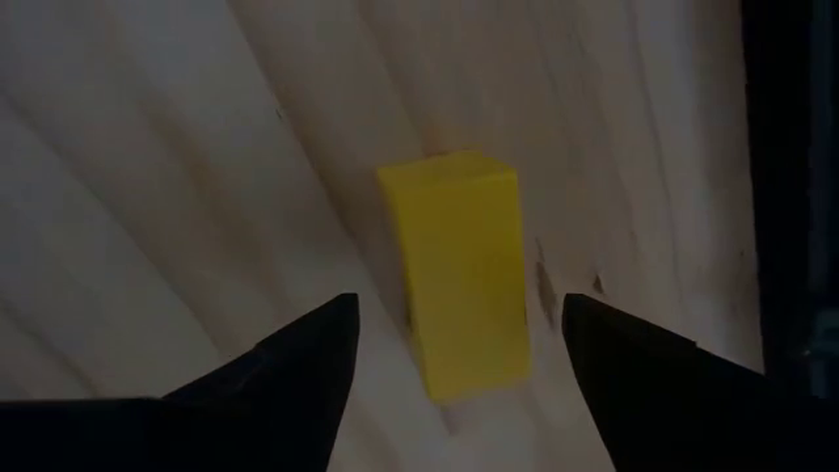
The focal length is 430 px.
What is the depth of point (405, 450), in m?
0.146
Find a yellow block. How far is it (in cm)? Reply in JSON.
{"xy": [459, 268], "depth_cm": 9.6}
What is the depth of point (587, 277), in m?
0.137
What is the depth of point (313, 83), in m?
0.101
